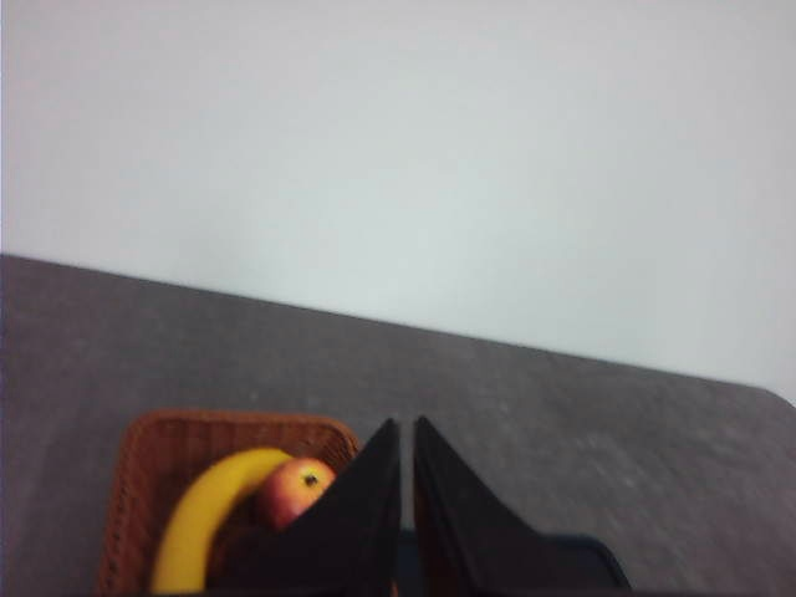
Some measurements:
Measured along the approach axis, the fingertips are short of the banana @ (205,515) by 9.4 inches.
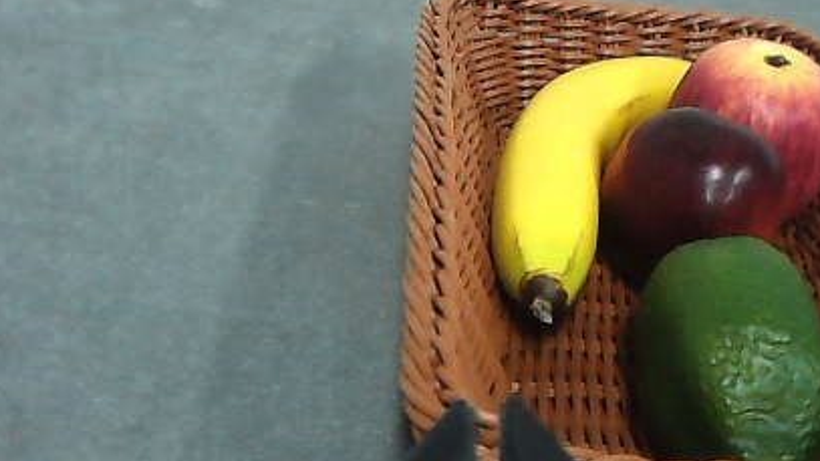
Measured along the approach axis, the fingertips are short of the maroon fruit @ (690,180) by 7.3 inches.
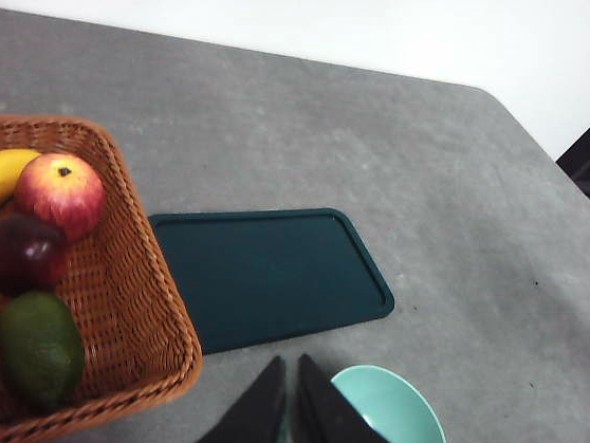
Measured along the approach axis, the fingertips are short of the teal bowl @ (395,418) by 10.2 inches.
